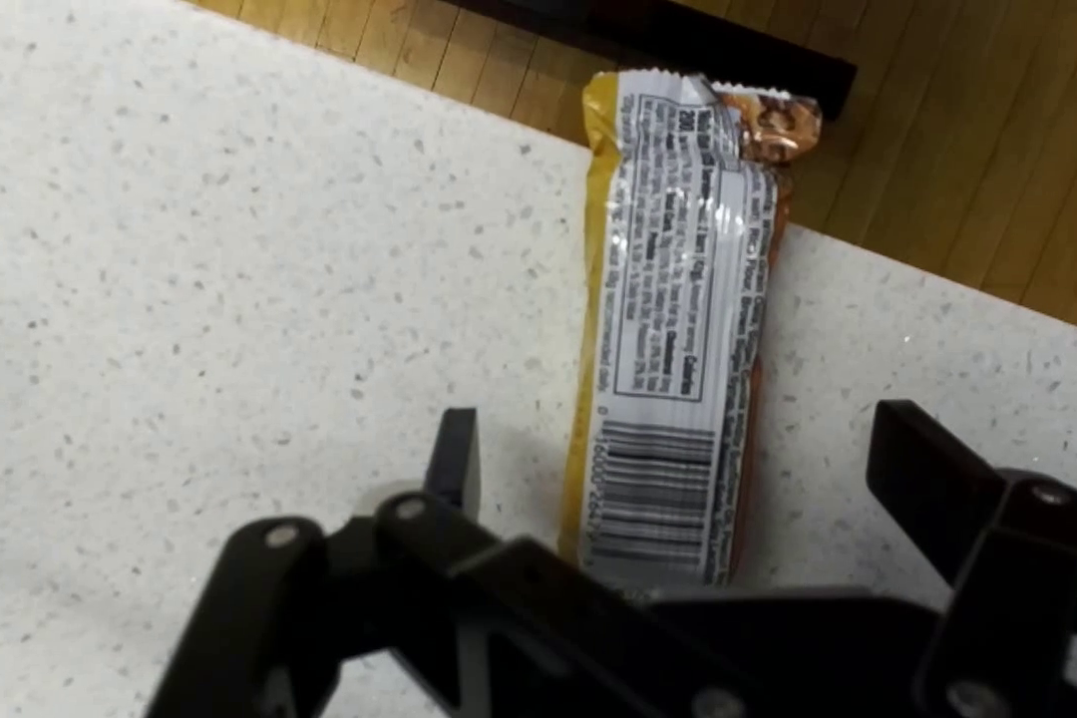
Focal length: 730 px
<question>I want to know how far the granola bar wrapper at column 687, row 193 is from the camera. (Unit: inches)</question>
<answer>~6.2 in</answer>
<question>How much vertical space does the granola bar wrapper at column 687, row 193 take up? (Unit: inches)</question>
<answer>~1.1 in</answer>
